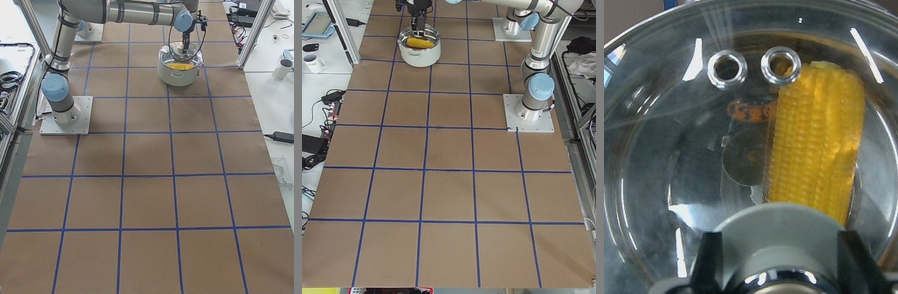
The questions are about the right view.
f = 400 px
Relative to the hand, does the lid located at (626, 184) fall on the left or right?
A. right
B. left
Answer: B.
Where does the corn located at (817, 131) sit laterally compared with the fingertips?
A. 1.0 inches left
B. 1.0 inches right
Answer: B.
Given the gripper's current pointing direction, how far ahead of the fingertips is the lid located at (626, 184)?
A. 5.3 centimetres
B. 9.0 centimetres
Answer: B.
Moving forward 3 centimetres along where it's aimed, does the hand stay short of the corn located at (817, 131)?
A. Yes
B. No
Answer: A.
